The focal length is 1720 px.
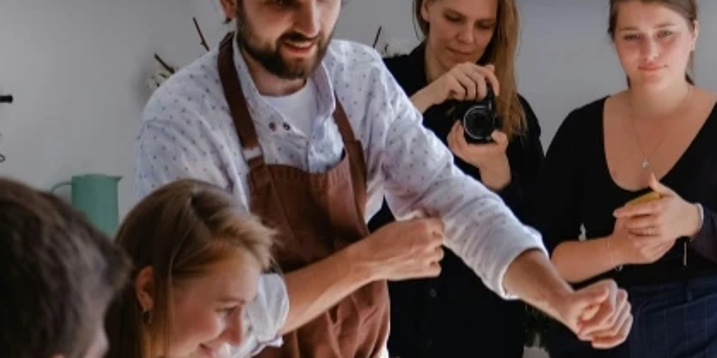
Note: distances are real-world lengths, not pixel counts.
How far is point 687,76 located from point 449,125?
0.58 metres

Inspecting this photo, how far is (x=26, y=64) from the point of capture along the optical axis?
4.18 m

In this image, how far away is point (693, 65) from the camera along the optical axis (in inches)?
170

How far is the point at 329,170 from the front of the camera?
2.54m

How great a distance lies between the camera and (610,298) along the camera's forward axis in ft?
8.08

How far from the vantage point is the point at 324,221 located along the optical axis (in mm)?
2536

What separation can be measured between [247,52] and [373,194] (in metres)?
0.32

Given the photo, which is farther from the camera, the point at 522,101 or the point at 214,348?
the point at 522,101

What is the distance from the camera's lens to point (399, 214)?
8.97ft

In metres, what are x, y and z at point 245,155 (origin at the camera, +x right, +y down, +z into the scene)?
(-0.16, -0.03, 2.50)

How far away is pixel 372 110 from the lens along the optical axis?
2.63m

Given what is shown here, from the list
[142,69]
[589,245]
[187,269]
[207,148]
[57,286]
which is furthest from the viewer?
[142,69]

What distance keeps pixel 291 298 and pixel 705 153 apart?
1309mm

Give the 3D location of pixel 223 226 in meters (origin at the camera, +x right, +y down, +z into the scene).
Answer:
(-0.16, 0.06, 2.10)

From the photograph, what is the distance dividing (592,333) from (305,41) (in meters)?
0.59

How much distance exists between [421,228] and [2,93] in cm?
188

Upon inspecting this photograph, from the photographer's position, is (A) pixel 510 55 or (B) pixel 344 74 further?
(A) pixel 510 55

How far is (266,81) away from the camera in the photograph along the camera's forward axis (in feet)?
8.35

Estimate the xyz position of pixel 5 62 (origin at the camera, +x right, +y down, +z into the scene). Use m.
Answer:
(-0.83, -0.27, 4.13)

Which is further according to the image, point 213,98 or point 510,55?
point 510,55

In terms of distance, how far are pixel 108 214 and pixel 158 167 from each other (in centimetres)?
183

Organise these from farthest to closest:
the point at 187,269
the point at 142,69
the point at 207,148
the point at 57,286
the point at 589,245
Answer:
the point at 142,69 → the point at 589,245 → the point at 207,148 → the point at 187,269 → the point at 57,286

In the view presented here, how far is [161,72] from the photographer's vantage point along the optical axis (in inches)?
181
